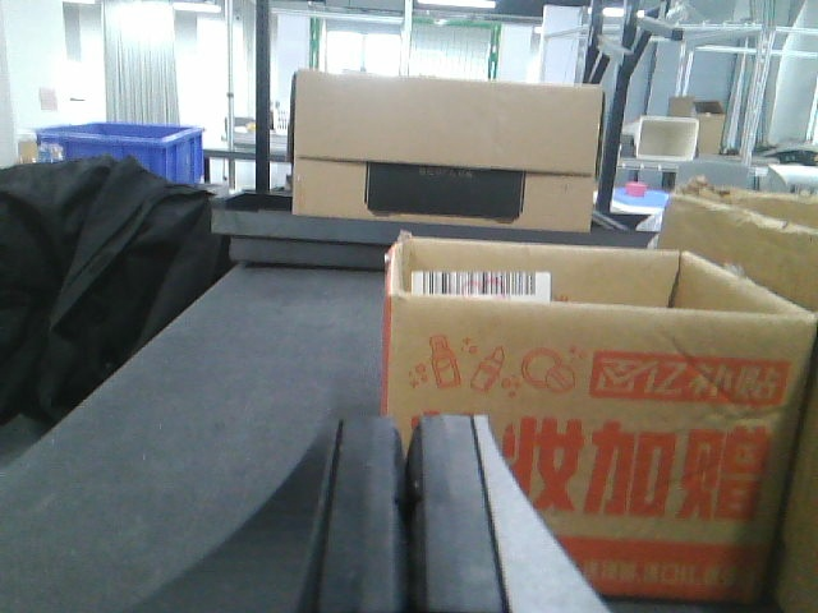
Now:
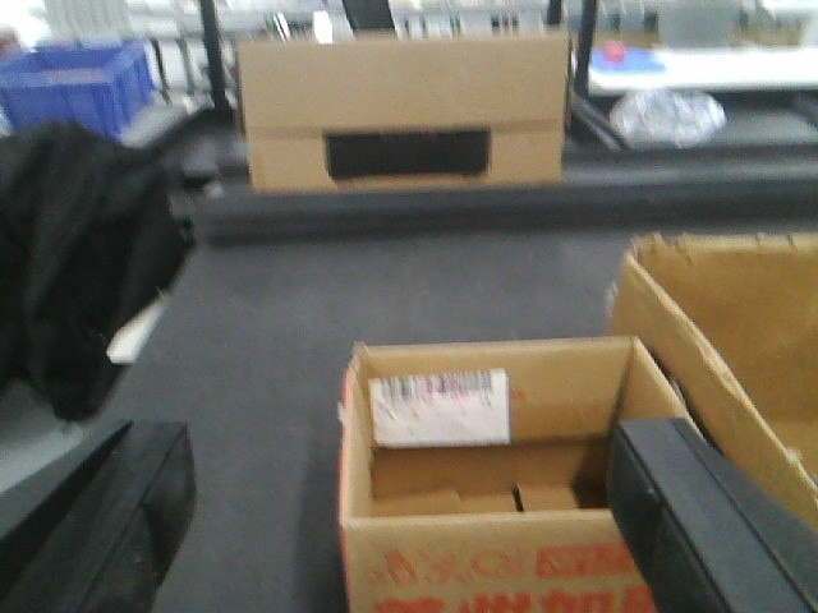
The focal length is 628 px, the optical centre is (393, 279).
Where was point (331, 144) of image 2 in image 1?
[372, 172]
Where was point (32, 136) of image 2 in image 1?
[89, 161]
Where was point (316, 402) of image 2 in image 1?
[339, 370]
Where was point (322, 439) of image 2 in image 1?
[344, 394]
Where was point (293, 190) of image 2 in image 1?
[331, 215]
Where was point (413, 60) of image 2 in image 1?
[458, 99]
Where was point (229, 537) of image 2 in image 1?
[242, 452]
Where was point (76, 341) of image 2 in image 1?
[89, 367]
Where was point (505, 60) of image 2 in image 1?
[542, 108]
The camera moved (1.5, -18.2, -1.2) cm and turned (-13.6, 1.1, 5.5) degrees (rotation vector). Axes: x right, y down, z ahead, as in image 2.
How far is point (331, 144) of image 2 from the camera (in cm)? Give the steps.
Same point in image 1: (372, 172)
Lens distortion: small
Without the rotation = (372, 172) rotated by (13.6, -1.1, -5.5) degrees = (339, 12)
Shift in y = 12 − 144 = -132 px
Pixels from centre = 12 − 279 = -267 px
Depth = (focal length × move down − pixels from centre × move ahead) / shift = (628 × (-18.2) − (-267) × (-1.2)) / (-132) = (-11429.6 − 320.4) / (-132) = -11750 / (-132) = 89.0 cm
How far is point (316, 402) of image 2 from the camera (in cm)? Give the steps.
Same point in image 1: (339, 370)
Lens distortion: small
Without the rotation = (339, 370) rotated by (13.6, -1.1, -5.5) degrees = (329, 226)
Shift in y = 226 − 402 = -176 px
Pixels from centre = 226 − 279 = -53 px
Depth = (focal length × move down − pixels from centre × move ahead) / shift = (628 × (-18.2) − (-53) × (-1.2)) / (-176) = (-11429.6 − 63.6) / (-176) = -11493.2 / (-176) = 65.3 cm
